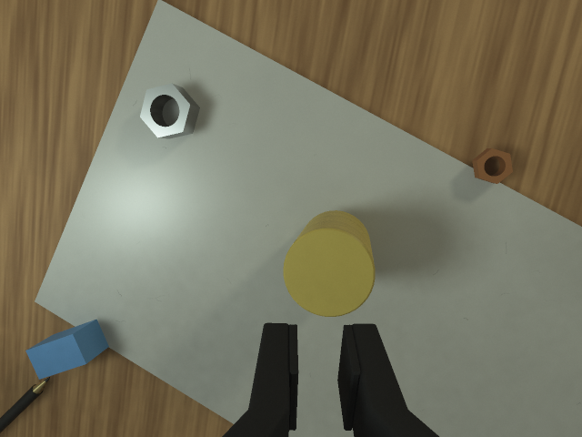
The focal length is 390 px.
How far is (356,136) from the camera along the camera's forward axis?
10.25 inches

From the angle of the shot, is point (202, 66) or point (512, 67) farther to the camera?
point (202, 66)

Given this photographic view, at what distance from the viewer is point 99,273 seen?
0.31 meters

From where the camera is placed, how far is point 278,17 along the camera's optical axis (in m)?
0.26

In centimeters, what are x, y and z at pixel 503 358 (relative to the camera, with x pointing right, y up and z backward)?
(14.4, -9.5, -26.7)

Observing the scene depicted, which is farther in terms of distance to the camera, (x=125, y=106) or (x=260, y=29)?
(x=125, y=106)

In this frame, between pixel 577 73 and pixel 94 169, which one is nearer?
pixel 577 73

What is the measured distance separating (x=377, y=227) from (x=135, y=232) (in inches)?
7.05

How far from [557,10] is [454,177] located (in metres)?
0.11

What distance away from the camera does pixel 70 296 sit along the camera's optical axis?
315 millimetres

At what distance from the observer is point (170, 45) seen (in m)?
0.27

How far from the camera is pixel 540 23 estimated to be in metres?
0.24

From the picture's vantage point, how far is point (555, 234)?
0.819 ft

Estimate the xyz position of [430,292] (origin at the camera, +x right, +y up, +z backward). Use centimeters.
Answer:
(9.5, -5.1, -26.8)

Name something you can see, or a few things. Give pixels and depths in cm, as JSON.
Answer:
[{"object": "nut", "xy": [502, 169], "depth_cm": 24.3}, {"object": "block", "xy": [67, 349], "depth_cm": 29.0}, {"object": "cylinder", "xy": [330, 265], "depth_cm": 20.4}, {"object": "pen", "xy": [22, 404], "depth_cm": 33.0}]

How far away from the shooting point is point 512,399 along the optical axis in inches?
10.63

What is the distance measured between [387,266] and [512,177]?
9.7 cm

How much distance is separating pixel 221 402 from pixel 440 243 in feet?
0.67
